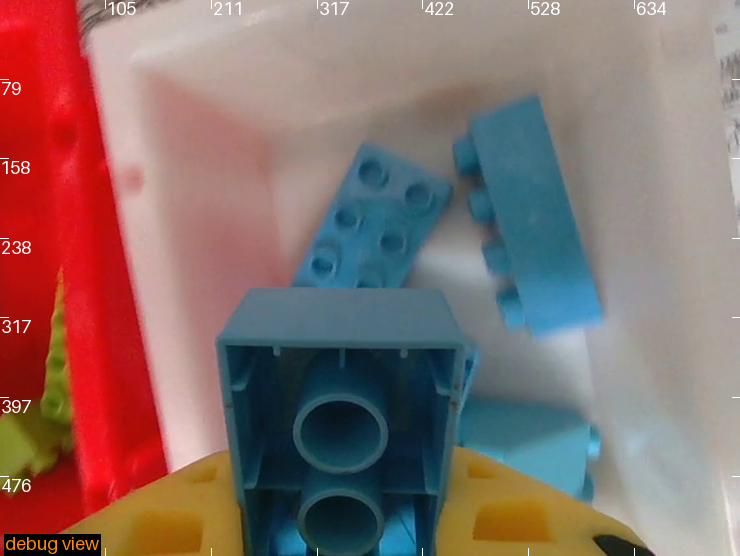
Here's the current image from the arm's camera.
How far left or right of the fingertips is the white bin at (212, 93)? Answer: Left by 3.2 cm.
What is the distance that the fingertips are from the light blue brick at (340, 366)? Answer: 3.3 cm.
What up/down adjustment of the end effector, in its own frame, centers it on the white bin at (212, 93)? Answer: Up by 6.2 cm.
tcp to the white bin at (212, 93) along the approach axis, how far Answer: 7.2 cm.
